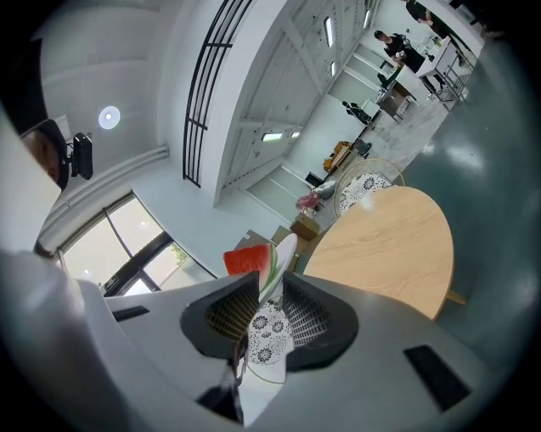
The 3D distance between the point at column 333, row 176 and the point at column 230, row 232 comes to 475 centimeters.
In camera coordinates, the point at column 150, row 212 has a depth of 223 centimeters.
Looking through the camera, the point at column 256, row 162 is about 414 centimeters away.
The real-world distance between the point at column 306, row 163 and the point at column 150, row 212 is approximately 642 centimeters.
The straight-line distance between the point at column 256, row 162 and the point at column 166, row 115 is 299 centimeters.
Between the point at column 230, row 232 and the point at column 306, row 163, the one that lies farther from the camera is the point at column 306, row 163.
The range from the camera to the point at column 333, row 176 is 510 centimeters.
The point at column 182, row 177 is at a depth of 301 centimeters.
